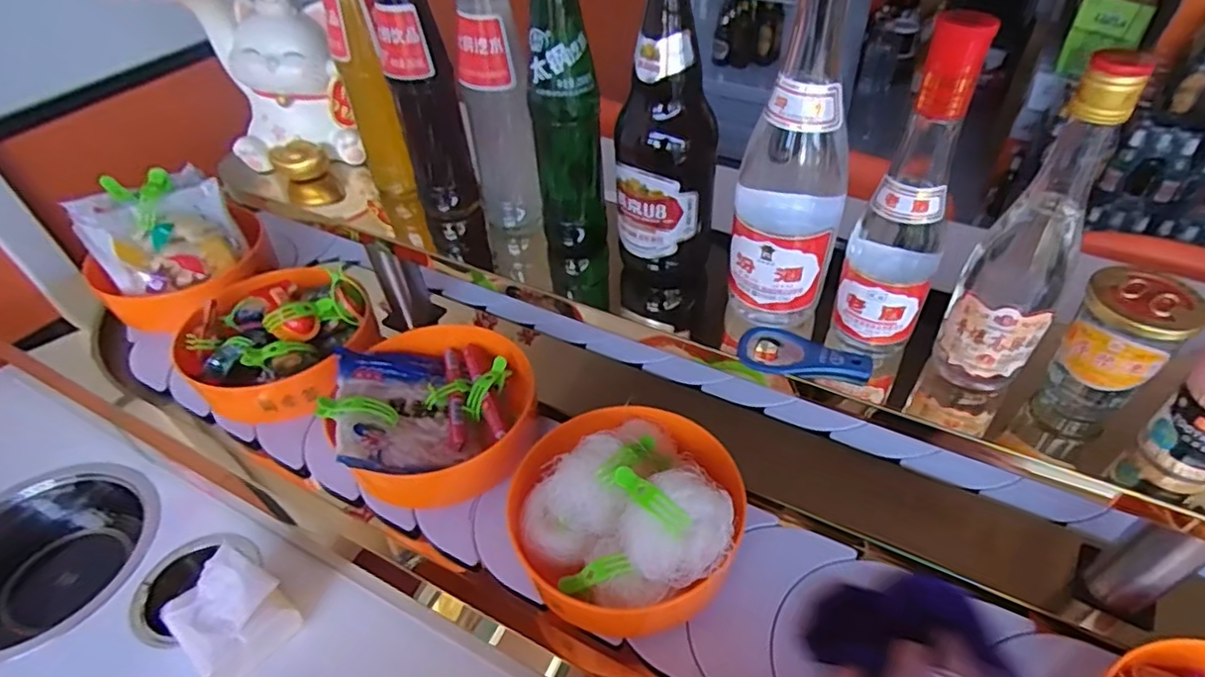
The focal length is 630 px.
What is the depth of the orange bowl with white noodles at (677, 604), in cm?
54.3
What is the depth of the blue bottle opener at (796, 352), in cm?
45.5
